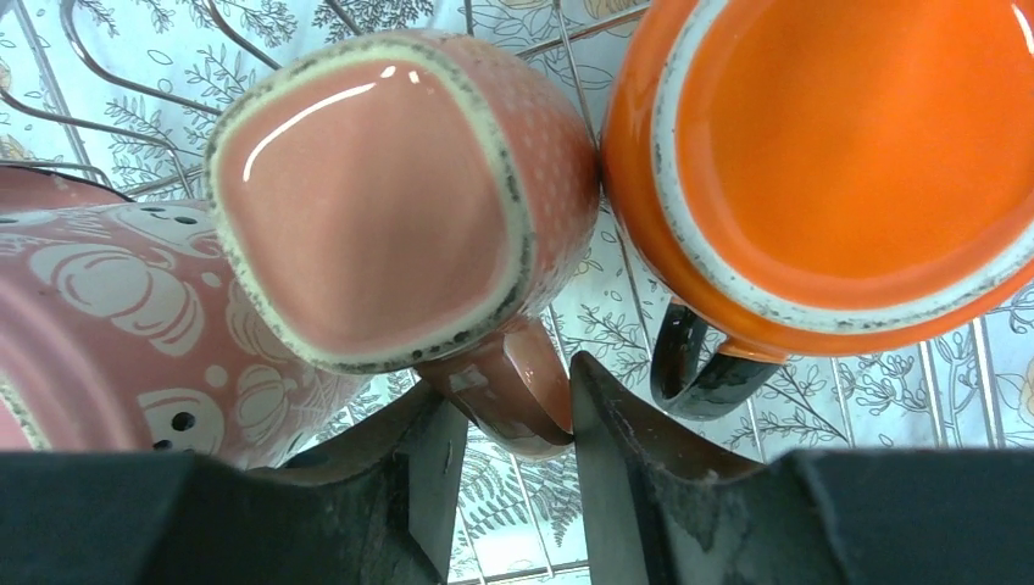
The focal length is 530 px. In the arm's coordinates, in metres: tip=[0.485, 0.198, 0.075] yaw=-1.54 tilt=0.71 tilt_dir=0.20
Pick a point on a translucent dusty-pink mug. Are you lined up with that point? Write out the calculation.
Translucent dusty-pink mug: at (149, 366)
Spot straight below the gripper: (519, 363)
Offset right in the picture ≈ -0.058 m
Offset up in the picture ≈ 0.017 m
Picture right, in the arm's axes = (cos(yaw), sin(yaw)) = (cos(-1.54), sin(-1.54)) = (0.031, -1.000)
Picture up, in the arm's axes = (-sin(yaw), cos(yaw)) = (1.000, 0.031)
Move = offset right × picture right + offset up × picture up = -0.058 × (0.031, -1.000) + 0.017 × (1.000, 0.031) = (0.015, 0.059) m
Goal = tip + move = (0.485, 0.198) + (0.015, 0.059) = (0.500, 0.257) m
Length of the move = √(0.015² + 0.059²) = 0.061 m
Lined up (within 0.02 m)? 0.061 ≥ 0.02, so no
